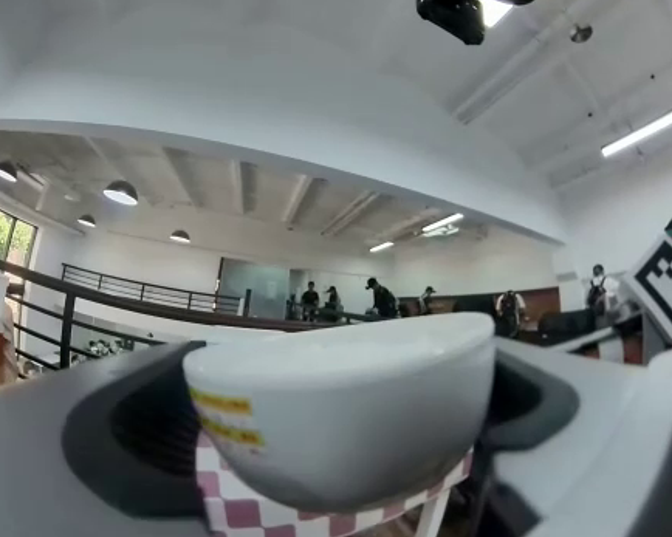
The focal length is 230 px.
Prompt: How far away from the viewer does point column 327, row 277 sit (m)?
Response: 6.612 meters

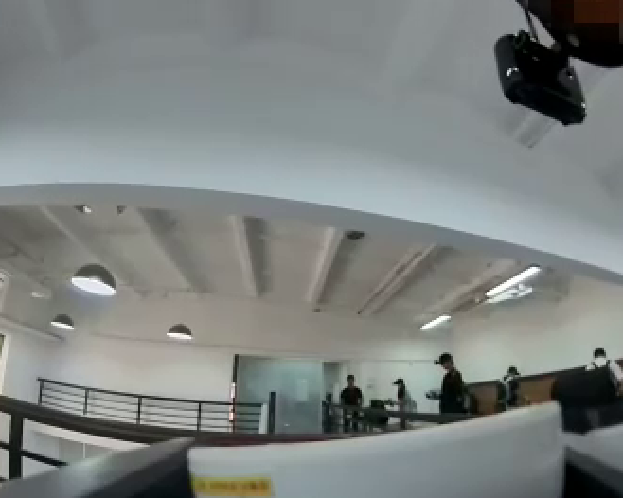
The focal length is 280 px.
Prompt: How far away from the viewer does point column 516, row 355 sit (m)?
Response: 4.690 meters

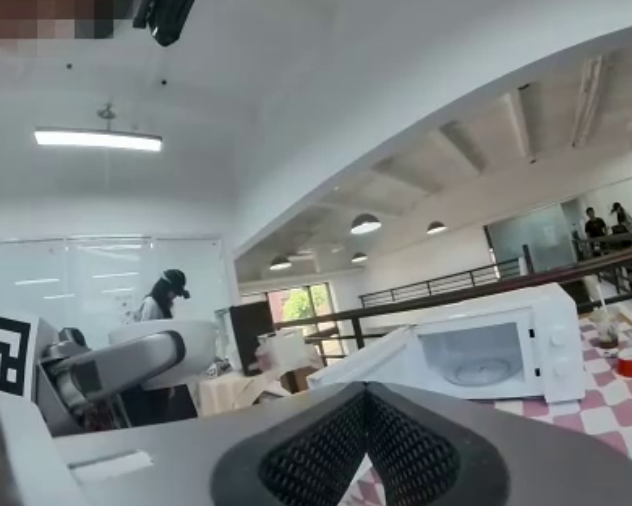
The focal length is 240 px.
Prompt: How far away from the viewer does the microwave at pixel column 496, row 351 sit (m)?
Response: 0.639 meters

